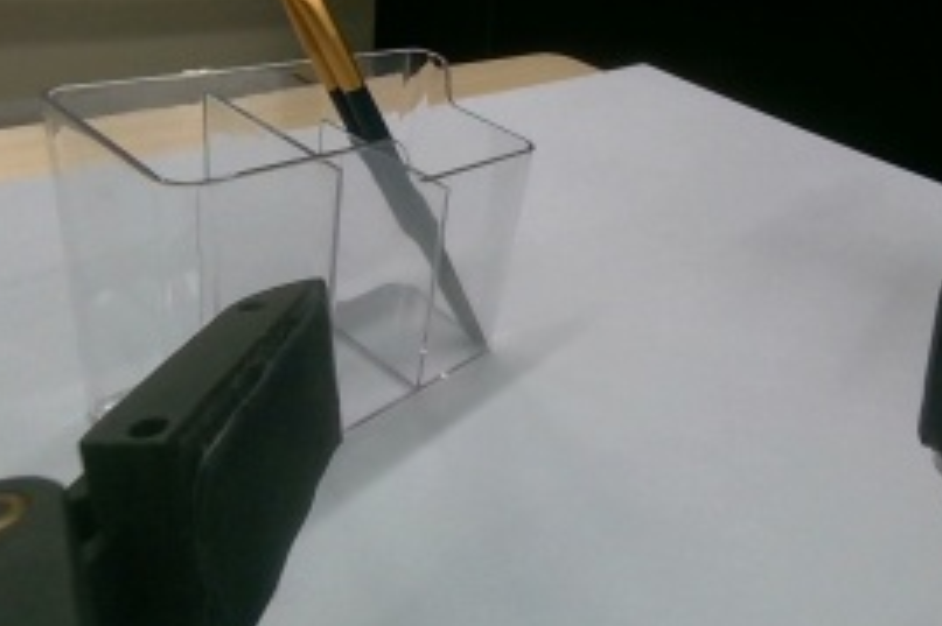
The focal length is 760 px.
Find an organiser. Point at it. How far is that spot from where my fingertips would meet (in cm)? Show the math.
Where the fingertips would meet: pixel (619, 322), depth ~ 11.4 cm
Organiser: pixel (225, 197), depth ~ 16.3 cm
Ahead = object depth - fingertip depth = 16.3 - 11.4 = 4.9 cm
Right of the fingertips ~ -8.0 cm
Down from the fingertips ~ -2.4 cm
Distance = sqrt(ahead**2 + right**2 + down**2) = sqrt(4.9**2 + (-8.0)**2 + (-2.4)**2) = 9.7 cm
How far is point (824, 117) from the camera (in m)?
1.276
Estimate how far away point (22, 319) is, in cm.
25.4
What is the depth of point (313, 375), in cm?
8.4
